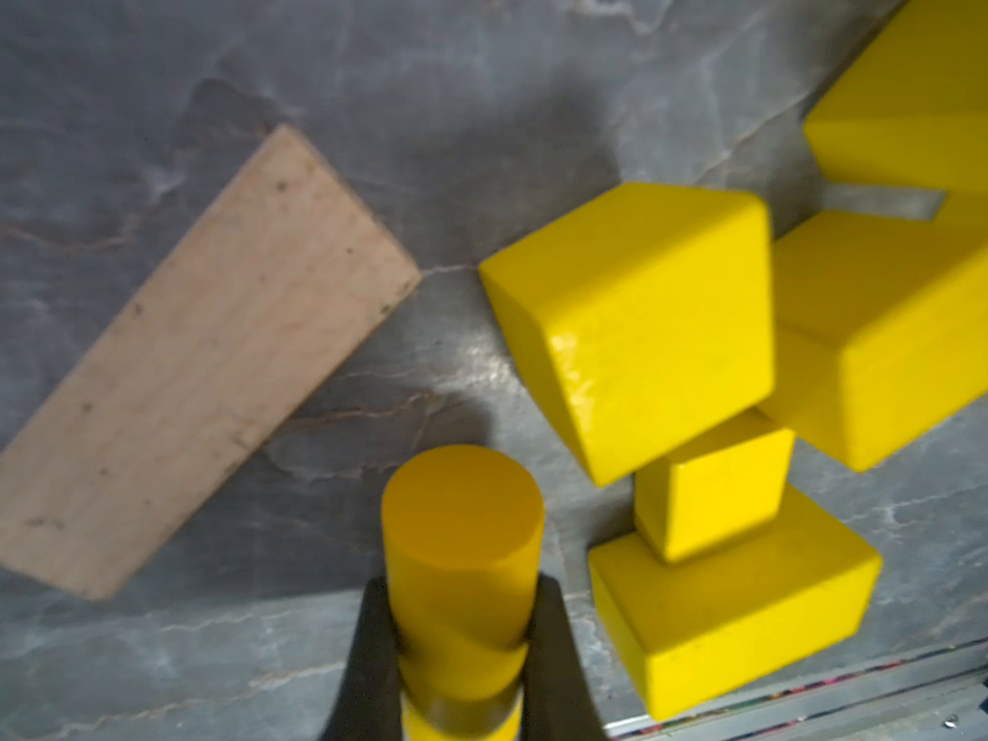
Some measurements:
Query: In a mirror-image copy of this picture, where would the yellow rounded block at 893,294 be relative to the plain tan wooden block at 288,273: left or right?
Result: left
Query: Drawing a vertical divider line midway between the plain tan wooden block at 288,273 and the yellow cuboid at 930,116, which side of it is the yellow cuboid at 930,116 on, left or right?
Result: right
Query: A person stands in front of the camera, facing it. Which of their hands, right or left, is nearer to the yellow cuboid at 930,116?
Result: left
Query: Would the yellow rounded block at 893,294 sit on the left once the photo is rotated through 180 degrees?
Result: yes
